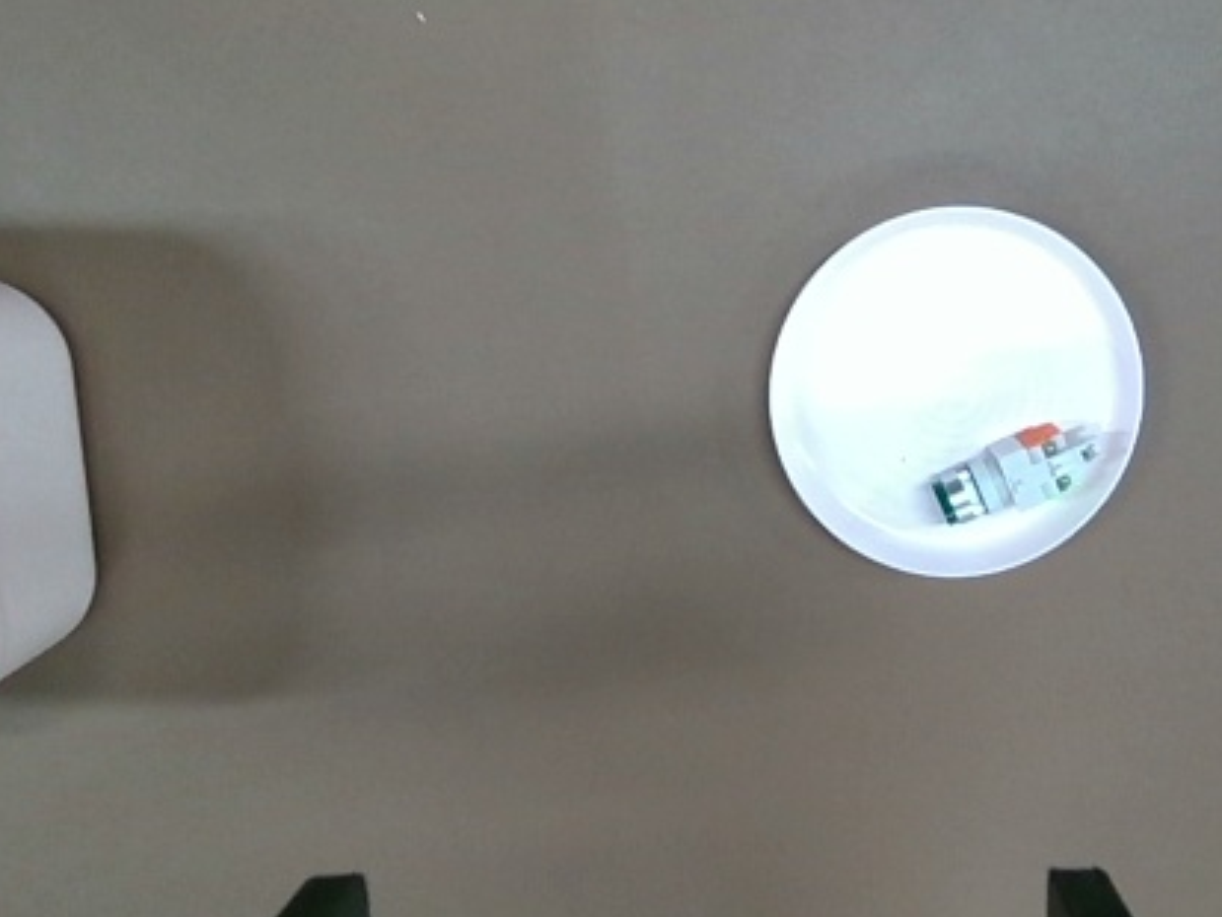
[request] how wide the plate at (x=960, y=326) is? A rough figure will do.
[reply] Approximately 0.19 m.
